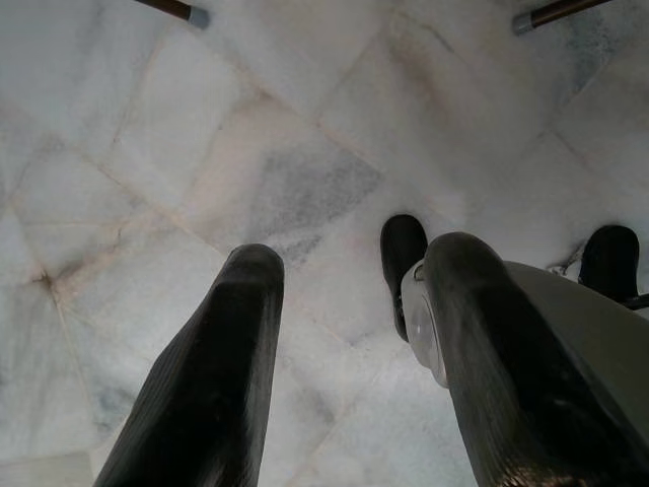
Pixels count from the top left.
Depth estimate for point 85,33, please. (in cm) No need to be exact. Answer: That's 65 cm.
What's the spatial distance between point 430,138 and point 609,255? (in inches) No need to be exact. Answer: I'd say 12 in.
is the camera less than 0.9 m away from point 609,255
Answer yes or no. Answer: Yes.
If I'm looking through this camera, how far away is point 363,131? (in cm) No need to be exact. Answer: About 62 cm from the camera.
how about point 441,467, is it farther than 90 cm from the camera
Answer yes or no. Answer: No.
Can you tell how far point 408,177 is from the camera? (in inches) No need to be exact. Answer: It's about 24 in away.
